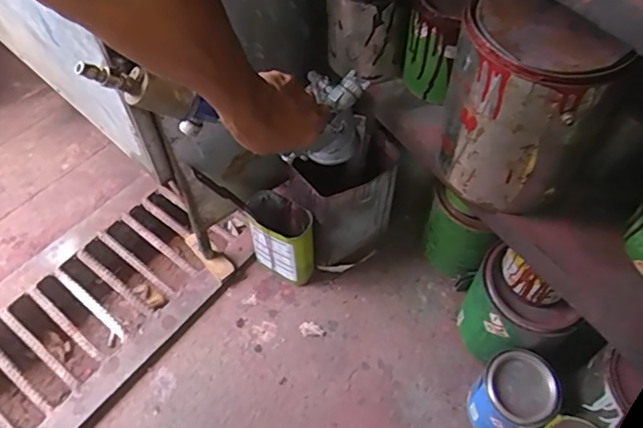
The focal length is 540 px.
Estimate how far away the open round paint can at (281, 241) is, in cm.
93.5
